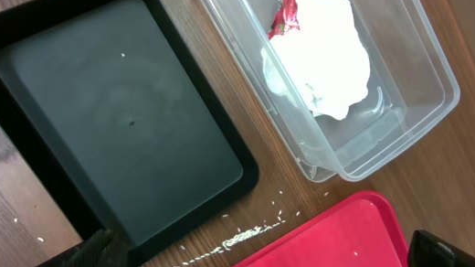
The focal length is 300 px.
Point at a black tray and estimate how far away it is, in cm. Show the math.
Position in the image: (68, 48)
Edges: (28, 161), (195, 62)
Apparent span = √((195 − 28)² + (161 − 62)²) = 194 px
Real span ≈ 19.5 cm
Distance from the camera = focal length × real span / apparent span = 300 × 19.5 / 194 = 30.2 cm
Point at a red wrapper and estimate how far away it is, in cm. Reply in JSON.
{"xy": [286, 22], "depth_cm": 36.1}
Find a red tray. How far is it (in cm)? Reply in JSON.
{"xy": [334, 262], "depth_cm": 40.4}
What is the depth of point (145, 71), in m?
0.337
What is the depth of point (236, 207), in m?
0.367
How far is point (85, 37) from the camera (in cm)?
31.9
